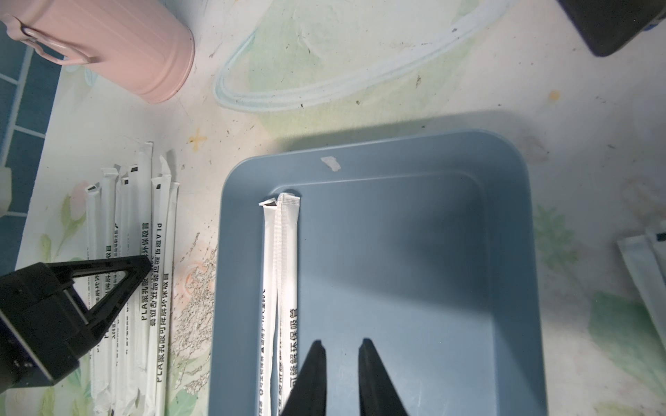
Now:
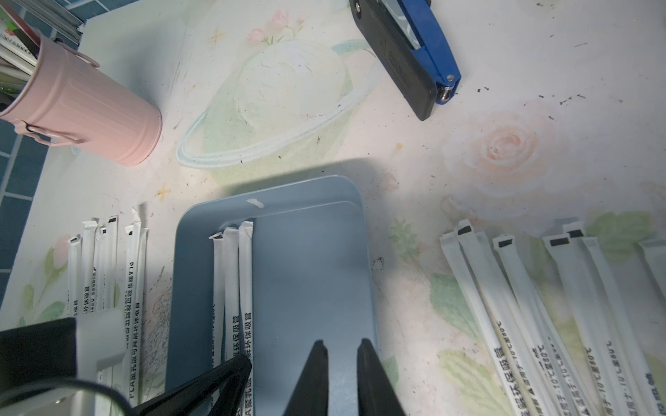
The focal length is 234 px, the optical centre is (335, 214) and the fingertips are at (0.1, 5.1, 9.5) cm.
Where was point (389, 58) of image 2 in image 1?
out of view
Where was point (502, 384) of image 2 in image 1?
out of view
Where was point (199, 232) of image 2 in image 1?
[248, 195]
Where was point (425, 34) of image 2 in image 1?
out of view
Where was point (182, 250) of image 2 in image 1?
[229, 216]
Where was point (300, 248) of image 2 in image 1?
[385, 231]
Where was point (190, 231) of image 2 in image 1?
[238, 192]
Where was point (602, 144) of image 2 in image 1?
out of view
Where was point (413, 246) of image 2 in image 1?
[566, 248]
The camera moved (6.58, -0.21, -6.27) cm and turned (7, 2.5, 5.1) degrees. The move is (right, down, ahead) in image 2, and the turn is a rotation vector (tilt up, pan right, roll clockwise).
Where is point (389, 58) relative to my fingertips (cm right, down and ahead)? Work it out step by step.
Match in image 1: out of view, so can't triangulate
Depth by eye: about 22.9 cm
Right of the camera: about 5.3 cm
Down from the camera: about -14.3 cm
Offset = (right, down, depth) - fingertips = (5.3, -14.3, 22.9) - (0.1, 5.1, 9.5) = (5.2, -19.4, 13.4) cm
Is that point where the fingertips would close? no
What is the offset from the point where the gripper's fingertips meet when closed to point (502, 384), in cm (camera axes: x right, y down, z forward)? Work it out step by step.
Match in image 1: out of view, so can't triangulate
Depth by eye: about 17.0 cm
Right of the camera: about 12.2 cm
Down from the camera: about 11.5 cm
Offset = (right, down, depth) - fingertips = (12.2, 11.5, 17.0) - (0.1, 5.1, 9.5) = (12.1, 6.4, 7.5) cm
Is that point where the fingertips would close? no
